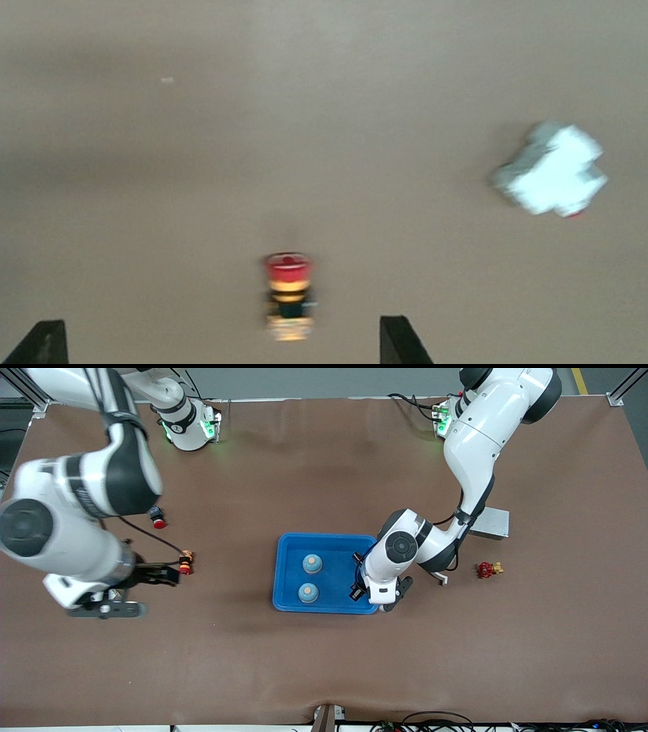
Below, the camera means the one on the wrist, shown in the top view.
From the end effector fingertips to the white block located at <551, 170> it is 43 centimetres.
